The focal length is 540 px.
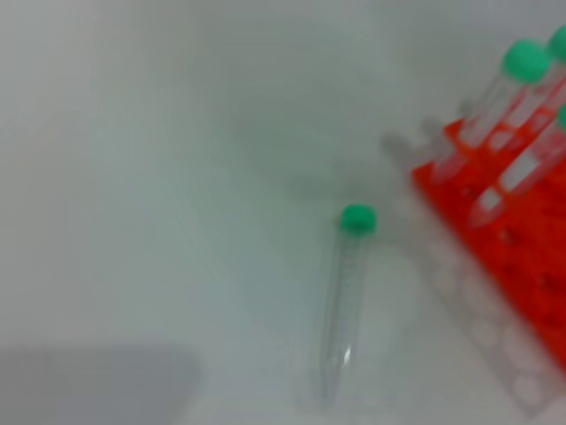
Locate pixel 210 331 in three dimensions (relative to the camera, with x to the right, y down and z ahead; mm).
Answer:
(-35, 61, 281)

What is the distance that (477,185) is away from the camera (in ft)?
1.14

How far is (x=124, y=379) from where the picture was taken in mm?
261

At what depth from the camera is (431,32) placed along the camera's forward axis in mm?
438

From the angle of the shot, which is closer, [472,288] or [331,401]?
[331,401]

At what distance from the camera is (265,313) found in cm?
29.1

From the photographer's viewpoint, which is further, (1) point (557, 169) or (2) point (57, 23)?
(2) point (57, 23)

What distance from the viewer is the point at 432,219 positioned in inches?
13.64

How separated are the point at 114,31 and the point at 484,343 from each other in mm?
308

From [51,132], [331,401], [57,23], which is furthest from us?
[57,23]

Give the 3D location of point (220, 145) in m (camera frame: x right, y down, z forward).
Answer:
(-0.036, -0.044, 0.341)

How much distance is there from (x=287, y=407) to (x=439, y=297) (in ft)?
0.37

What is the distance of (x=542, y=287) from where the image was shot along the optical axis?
32.8 cm

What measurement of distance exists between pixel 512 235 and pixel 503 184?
0.06 meters

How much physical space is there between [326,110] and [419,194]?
86 mm

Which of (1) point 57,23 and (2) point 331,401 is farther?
(1) point 57,23

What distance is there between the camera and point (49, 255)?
0.929 feet

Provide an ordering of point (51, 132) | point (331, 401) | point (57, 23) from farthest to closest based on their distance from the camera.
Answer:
point (57, 23) → point (51, 132) → point (331, 401)

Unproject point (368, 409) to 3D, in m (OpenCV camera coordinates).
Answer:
(0.047, 0.100, 0.278)

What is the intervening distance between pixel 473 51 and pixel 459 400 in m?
0.28

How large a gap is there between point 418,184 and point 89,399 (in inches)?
9.22

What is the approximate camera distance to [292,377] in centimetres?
27.8

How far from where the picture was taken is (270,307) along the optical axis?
29.4cm
